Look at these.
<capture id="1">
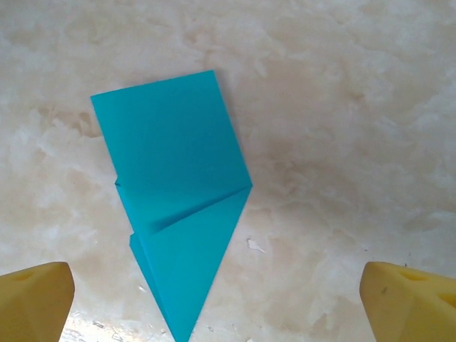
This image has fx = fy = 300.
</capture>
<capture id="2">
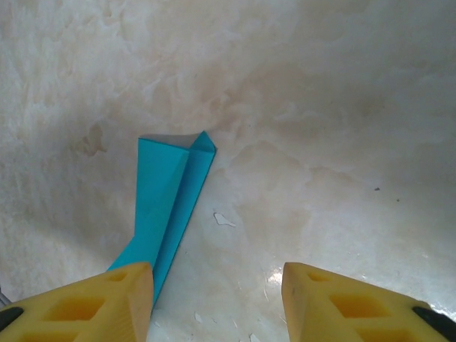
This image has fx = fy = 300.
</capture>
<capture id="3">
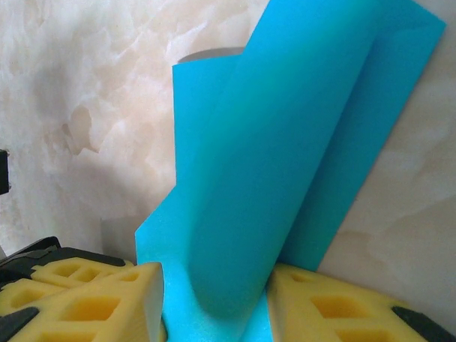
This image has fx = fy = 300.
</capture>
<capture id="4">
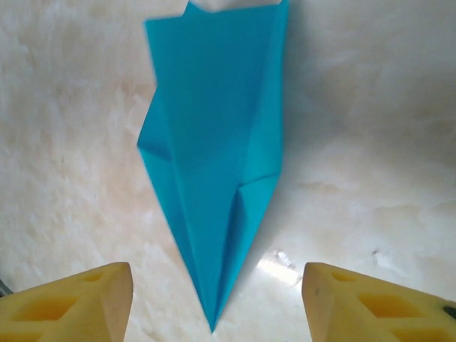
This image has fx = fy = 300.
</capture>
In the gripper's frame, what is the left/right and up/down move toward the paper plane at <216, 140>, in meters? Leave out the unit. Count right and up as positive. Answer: [+0.00, +0.02]
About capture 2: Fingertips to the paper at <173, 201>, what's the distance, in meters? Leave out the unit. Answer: 0.11
